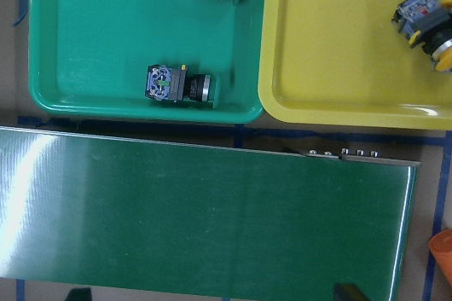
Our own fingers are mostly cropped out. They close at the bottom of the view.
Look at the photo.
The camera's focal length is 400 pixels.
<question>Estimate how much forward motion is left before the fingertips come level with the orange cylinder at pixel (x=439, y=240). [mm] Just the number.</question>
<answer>291</answer>
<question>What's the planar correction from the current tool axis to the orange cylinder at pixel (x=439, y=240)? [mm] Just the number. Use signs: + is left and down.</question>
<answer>-286, 78</answer>
